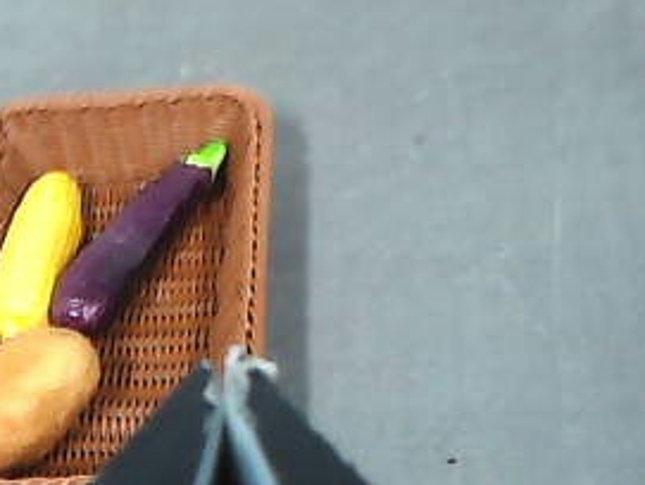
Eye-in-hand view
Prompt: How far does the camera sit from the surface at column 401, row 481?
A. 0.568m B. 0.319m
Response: A. 0.568m

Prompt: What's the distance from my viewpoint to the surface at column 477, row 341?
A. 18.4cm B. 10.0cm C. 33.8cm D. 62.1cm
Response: D. 62.1cm

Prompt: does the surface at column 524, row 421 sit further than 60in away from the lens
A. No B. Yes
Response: A. No

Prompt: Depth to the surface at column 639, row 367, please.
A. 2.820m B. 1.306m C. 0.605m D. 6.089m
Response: C. 0.605m

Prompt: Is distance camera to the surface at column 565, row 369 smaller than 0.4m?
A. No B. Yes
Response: A. No

